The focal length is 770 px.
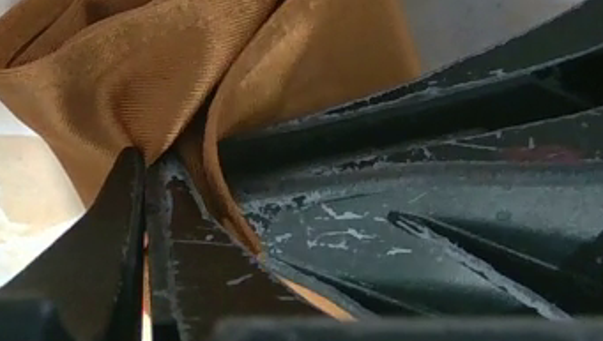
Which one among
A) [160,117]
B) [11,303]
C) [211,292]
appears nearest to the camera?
[11,303]

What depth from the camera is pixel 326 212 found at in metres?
0.141

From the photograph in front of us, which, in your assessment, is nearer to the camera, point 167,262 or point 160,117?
point 167,262

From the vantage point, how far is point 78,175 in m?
0.154

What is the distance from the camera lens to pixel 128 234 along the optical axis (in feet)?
0.324

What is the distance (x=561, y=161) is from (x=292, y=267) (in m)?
0.052

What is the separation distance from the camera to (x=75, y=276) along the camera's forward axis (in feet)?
0.278

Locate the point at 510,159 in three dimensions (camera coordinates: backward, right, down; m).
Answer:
(-0.132, 0.033, -0.002)

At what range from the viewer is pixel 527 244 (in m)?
0.146

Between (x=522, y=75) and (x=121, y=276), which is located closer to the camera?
(x=121, y=276)

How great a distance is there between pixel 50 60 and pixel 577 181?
89 millimetres

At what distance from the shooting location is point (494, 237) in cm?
14.5

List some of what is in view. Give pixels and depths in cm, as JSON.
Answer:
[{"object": "napkin", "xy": [193, 27], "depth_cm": 13.4}]

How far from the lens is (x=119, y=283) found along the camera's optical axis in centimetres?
8.3

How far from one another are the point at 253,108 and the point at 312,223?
2.4 cm

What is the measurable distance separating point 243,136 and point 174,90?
0.018 metres

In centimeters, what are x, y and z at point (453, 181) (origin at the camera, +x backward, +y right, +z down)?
(-13.4, 2.4, 0.1)

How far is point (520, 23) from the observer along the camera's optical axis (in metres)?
0.203
